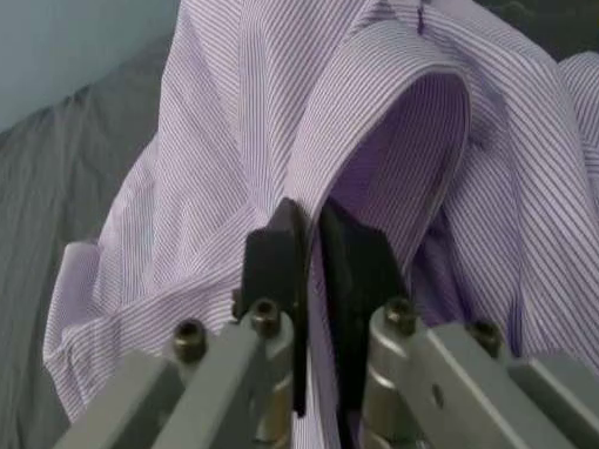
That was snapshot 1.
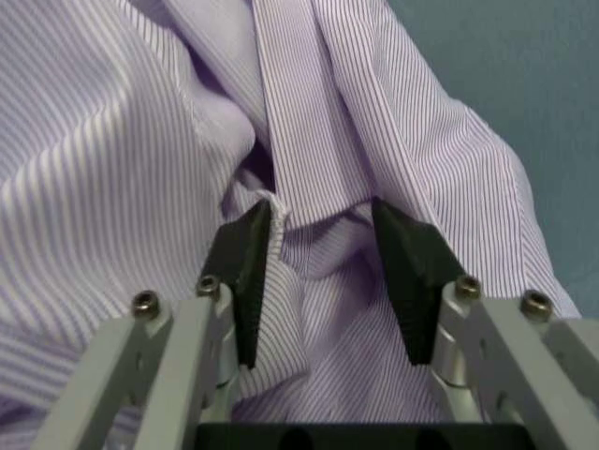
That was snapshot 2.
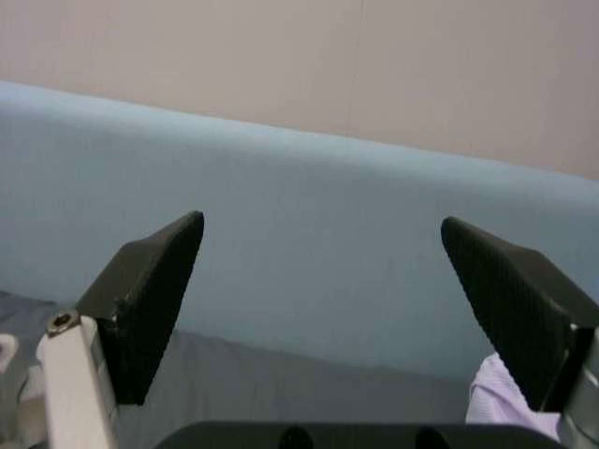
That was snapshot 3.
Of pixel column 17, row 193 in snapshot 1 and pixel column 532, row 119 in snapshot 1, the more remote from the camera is pixel column 17, row 193 in snapshot 1.
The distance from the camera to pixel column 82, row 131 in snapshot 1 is 56 cm.
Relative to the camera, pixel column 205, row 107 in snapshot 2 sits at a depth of 14 cm.
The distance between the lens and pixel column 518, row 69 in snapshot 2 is 33 cm.
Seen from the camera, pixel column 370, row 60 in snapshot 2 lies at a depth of 14 cm.
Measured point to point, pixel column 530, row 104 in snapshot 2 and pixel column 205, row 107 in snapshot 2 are 37 cm apart.
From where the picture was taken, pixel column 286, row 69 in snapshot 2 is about 15 cm away.
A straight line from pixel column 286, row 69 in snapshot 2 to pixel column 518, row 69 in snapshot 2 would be 32 cm long.
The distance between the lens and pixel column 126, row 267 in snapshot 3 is 9 cm.
